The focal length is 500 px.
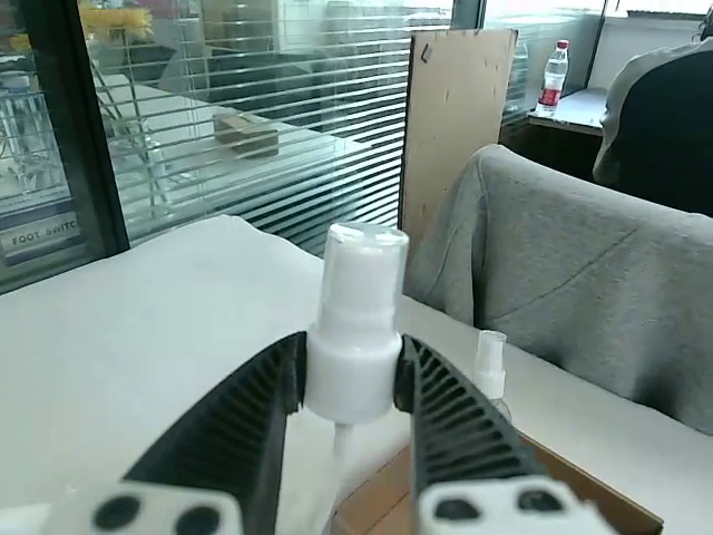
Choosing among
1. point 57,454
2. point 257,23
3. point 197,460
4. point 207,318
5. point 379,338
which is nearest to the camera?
point 197,460

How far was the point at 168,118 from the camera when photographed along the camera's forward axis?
81.2cm

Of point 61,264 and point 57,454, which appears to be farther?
point 61,264

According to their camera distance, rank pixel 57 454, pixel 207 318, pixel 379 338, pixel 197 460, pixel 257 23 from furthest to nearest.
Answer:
pixel 257 23 → pixel 207 318 → pixel 57 454 → pixel 379 338 → pixel 197 460

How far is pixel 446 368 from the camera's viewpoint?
0.378 ft

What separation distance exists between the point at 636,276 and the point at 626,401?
0.441 ft

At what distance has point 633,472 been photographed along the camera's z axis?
44.7 centimetres

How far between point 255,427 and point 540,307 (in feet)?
1.78

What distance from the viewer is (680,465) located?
0.46 meters

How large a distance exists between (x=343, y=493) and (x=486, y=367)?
158 mm

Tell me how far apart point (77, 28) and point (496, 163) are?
550 mm

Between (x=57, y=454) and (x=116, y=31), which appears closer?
(x=57, y=454)

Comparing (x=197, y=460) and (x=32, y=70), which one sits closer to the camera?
(x=197, y=460)

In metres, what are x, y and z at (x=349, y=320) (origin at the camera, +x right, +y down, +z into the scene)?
(-0.004, 0.013, 0.122)

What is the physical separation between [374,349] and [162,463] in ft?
0.18

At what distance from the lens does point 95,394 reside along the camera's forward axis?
51.3 cm

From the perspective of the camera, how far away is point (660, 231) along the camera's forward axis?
18.52 inches

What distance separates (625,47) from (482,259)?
2066 millimetres

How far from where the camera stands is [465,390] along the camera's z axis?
0.11 m

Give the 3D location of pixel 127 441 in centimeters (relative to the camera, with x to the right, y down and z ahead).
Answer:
(-21.8, 15.9, 46.2)

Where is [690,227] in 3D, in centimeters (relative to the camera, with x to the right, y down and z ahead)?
(29.4, -3.6, 45.7)

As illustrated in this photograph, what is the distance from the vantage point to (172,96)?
80.4cm

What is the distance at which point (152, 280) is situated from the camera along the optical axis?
693mm
